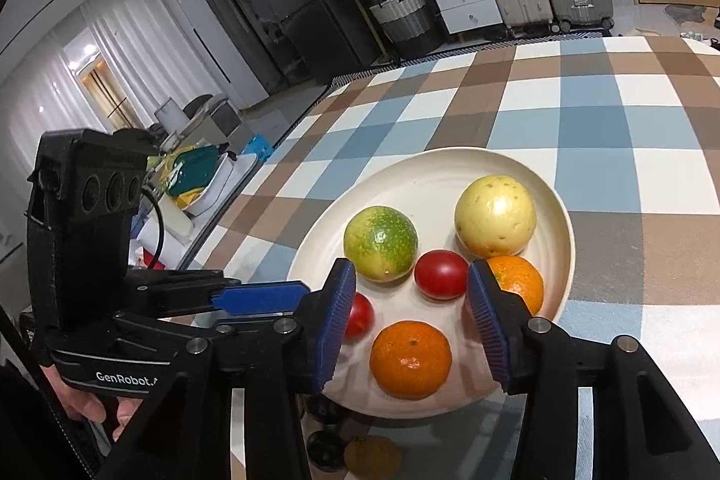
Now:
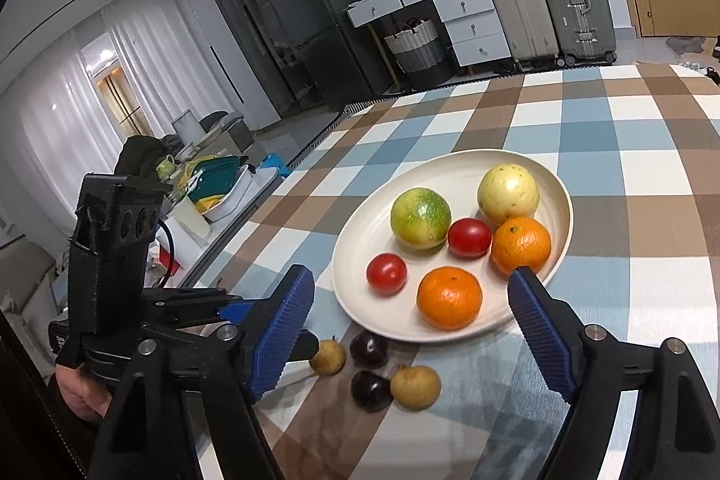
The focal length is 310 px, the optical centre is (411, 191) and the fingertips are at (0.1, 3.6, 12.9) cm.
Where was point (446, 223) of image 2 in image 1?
[410, 252]
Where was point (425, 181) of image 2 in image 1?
[393, 188]
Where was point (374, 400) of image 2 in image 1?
[330, 464]
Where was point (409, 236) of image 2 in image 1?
[363, 269]
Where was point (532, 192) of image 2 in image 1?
[528, 221]
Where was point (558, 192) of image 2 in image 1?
[556, 212]
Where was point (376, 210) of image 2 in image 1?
[336, 225]
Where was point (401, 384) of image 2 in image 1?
[354, 458]
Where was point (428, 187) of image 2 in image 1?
[389, 202]
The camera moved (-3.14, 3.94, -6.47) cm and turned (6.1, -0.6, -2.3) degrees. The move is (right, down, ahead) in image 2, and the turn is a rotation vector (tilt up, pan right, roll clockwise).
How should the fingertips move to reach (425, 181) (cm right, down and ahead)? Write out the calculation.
Same point in image 1: (393, 188)
Lens distortion: small
Without the rotation = (393, 188) rotated by (-6.1, 0.6, 2.3) degrees = (396, 220)
Parallax in y = 220 − 181 = 39 px
Pixels from centre = 220 − 191 = 29 px
Depth = (focal length × move down − pixels from centre × move ahead) / parallax = (310 × 3.94 − 29 × (-6.47)) / 39 = (1221.4 − (-187.63)) / 39 = 1409.03 / 39 = 36.1 cm
Right of the camera = (x − centre x) × depth / focal length = (425 − 411) × 36.1 / 310 = 1.6 cm
Down from the camera = (y − centre y) × depth / focal length = (181 − 191) × 36.1 / 310 = -1.2 cm
From the fingertips = (right, down, depth) − fingertips = (1.6, -1.2, 36.1) − (0.1, 3.6, 12.9) = (1.5, -4.8, 23.2) cm
Between the fingers? no
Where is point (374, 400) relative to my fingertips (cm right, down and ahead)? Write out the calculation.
Same point in image 1: (330, 464)
Lens distortion: too large to triangulate
Depth by eye ≈ 18.2 cm
Right of the camera ≈ -2.6 cm
Down from the camera ≈ 14.9 cm
From the fingertips = (right, down, depth) − fingertips = (-2.6, 14.9, 18.2) − (0.1, 3.6, 12.9) = (-2.7, 11.3, 5.3) cm
Between the fingers? no
